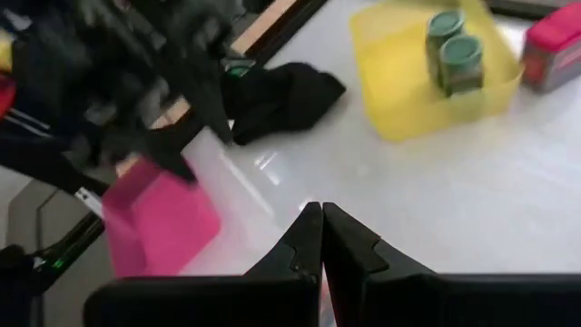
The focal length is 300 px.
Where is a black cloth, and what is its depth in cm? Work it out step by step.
Location: (279, 99)
Edge pixels: (277, 67), (292, 131)
Size in the image = sqrt((292 - 277)^2 + (131 - 67)^2) = 66 px
Actual size: about 12.1 cm
Distance = focal length * actual size / size in the image = 300 * 12.1 / 66 = 55.0 cm
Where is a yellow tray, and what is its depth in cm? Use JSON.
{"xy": [400, 72], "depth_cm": 49.7}
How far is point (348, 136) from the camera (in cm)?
48.7
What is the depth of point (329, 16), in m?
0.67
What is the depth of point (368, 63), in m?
0.54
